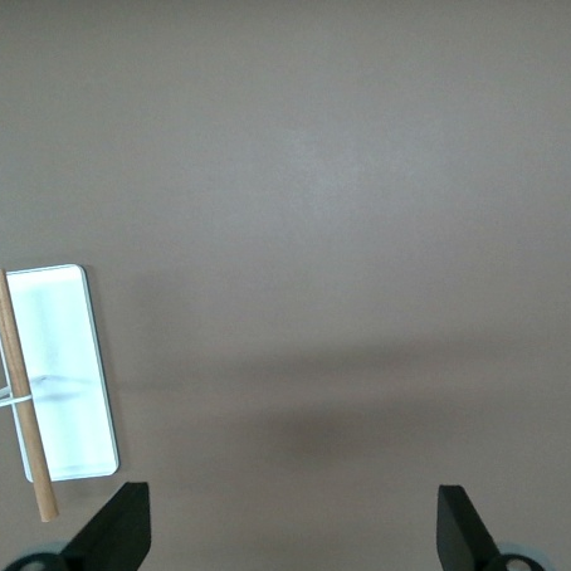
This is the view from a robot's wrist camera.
**Which side of the fingers is the rack @ column 22, row 390 on, and how far over?**
Roughly 10.3 inches left.

**How far in front of the end effector tip, along its axis, is the rack @ column 22, row 390?**
Close to 10.4 inches.

